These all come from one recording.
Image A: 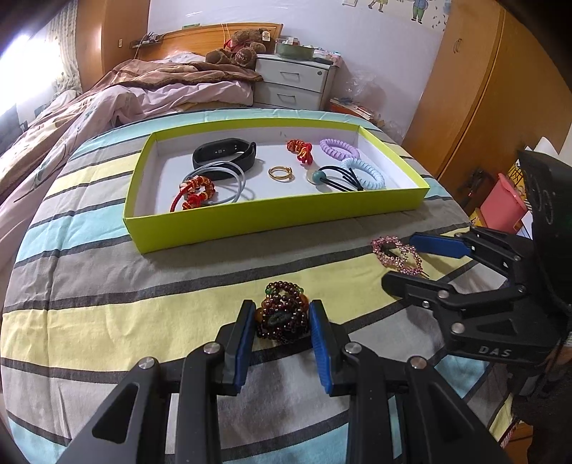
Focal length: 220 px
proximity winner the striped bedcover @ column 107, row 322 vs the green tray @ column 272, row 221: The striped bedcover.
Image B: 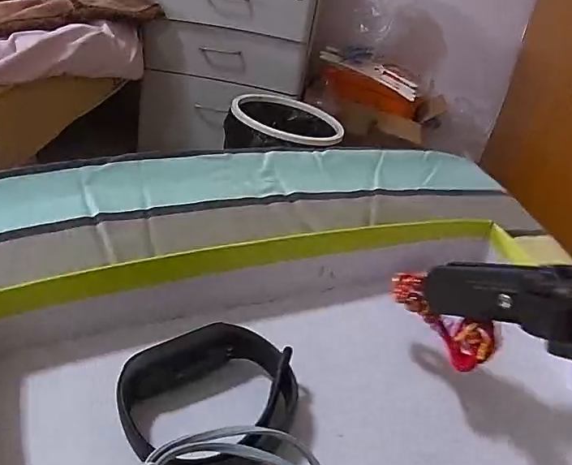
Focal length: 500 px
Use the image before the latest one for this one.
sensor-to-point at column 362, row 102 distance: 47.6 inches.
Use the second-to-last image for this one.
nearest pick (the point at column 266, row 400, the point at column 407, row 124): The point at column 266, row 400.
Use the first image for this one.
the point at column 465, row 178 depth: 26.3 inches.
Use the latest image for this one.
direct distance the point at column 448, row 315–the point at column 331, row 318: 2.1 inches.
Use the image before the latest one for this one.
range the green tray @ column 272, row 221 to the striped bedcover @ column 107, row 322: 5.3 inches.
